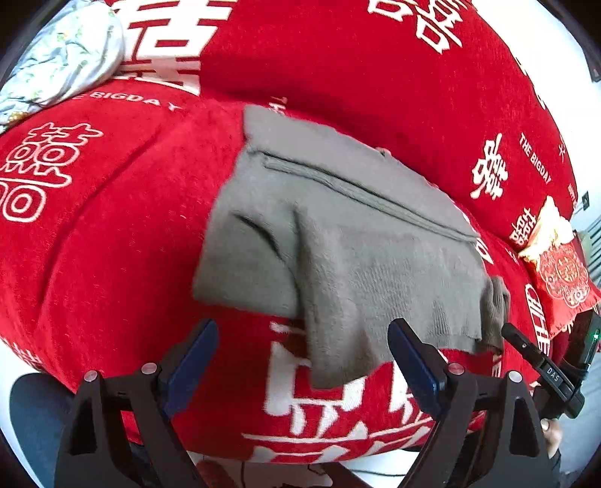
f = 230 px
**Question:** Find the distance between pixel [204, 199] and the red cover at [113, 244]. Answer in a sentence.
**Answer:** The Euclidean distance from pixel [204, 199] to the red cover at [113, 244] measures 86 millimeters.

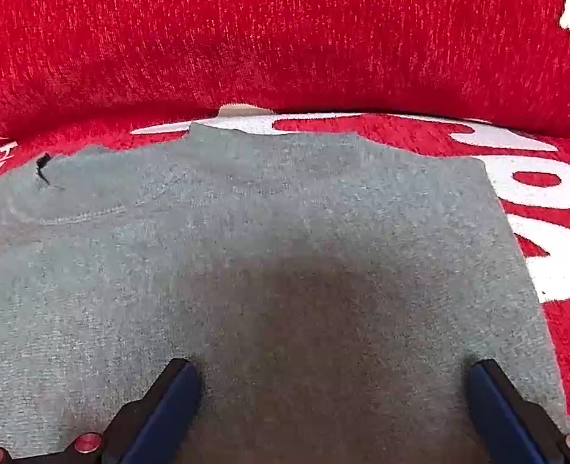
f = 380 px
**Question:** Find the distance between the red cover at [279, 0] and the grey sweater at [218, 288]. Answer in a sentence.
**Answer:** The Euclidean distance from the red cover at [279, 0] to the grey sweater at [218, 288] measures 172 millimeters.

